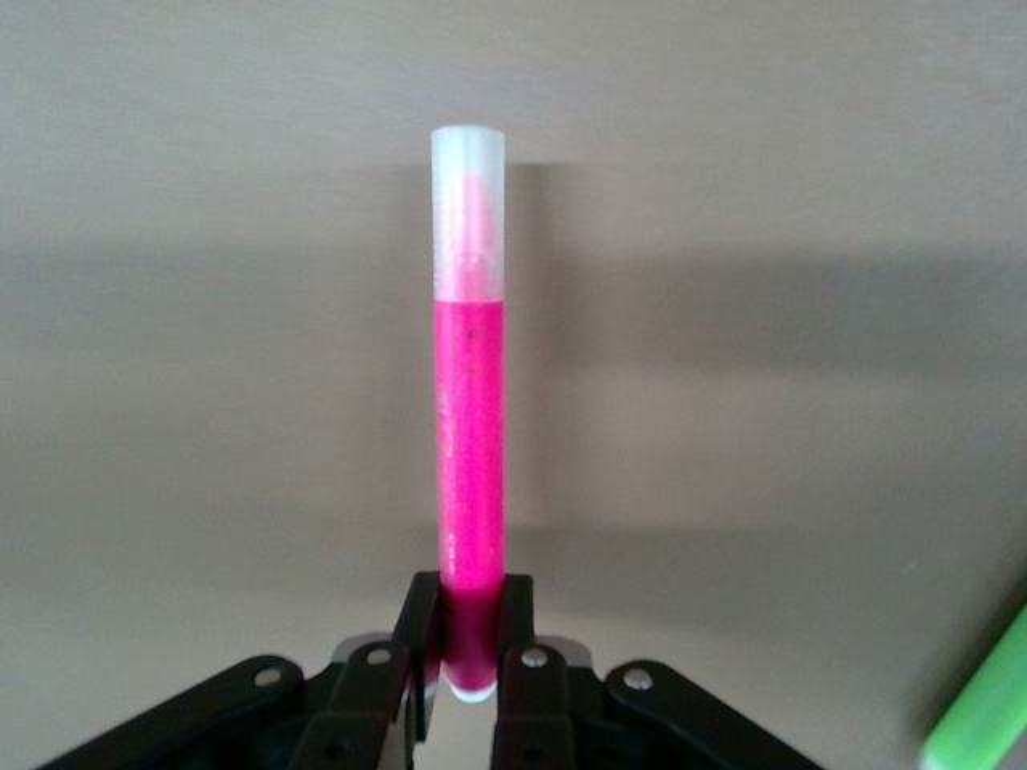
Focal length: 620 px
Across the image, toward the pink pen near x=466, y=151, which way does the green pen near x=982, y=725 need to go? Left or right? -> left
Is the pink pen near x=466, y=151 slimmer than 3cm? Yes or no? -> Yes.
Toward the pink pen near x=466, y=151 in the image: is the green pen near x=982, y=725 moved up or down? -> up
